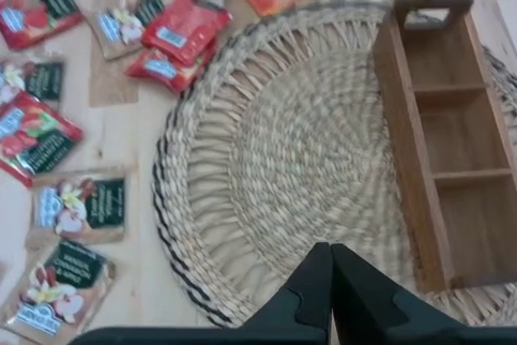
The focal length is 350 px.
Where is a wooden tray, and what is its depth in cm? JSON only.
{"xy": [468, 212], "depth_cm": 29.8}
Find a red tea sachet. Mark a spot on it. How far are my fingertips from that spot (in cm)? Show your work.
Where the fingertips would meet: pixel (331, 255), depth ≈ 10.9 cm
Red tea sachet: pixel (28, 138), depth ≈ 30.2 cm
Forward = object depth - fingertip depth = 30.2 - 10.9 = 19.3 cm
Right of the fingertips ≈ -24.7 cm
Down from the fingertips ≈ -6.9 cm
Straight-line distance = √(forward² + right² + down²) = √(19.3² + (-24.7)² + (-6.9)²) = 32.1 cm
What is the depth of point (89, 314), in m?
0.266
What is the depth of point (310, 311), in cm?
6.4
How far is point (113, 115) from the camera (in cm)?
32.1
